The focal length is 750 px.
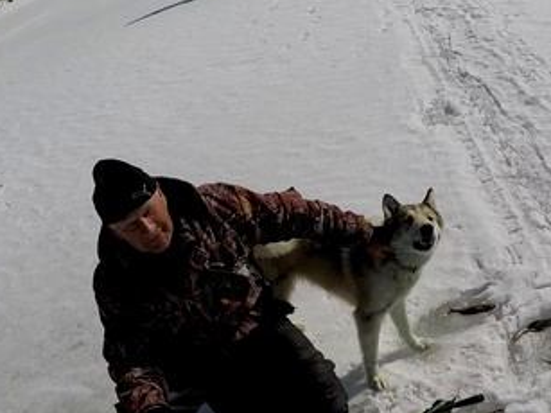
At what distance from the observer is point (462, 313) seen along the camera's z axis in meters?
4.87

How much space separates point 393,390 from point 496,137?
3547 millimetres

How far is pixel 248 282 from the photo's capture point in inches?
152

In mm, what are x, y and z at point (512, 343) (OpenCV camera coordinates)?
(1435, 832, 4437)

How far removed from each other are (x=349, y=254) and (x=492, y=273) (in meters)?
1.44

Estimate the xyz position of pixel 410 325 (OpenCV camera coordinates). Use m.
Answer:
(0.86, 0.76, 4.72)

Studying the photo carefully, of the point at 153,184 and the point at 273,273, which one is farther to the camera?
the point at 273,273

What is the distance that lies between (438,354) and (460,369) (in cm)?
22

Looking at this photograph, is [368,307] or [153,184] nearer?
[153,184]

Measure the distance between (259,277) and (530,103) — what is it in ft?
15.8

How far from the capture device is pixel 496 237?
5547 millimetres

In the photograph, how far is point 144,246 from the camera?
3388 mm

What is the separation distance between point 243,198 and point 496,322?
1.91 meters

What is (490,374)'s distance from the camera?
4.26 meters

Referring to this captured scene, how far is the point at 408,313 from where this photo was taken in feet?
16.5

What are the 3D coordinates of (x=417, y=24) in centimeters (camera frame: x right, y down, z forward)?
(223, -286, 1162)

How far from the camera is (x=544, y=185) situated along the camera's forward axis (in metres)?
6.04

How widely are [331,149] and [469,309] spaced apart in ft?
11.5

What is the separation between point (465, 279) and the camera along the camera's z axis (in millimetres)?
5199

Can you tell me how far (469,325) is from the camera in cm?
475
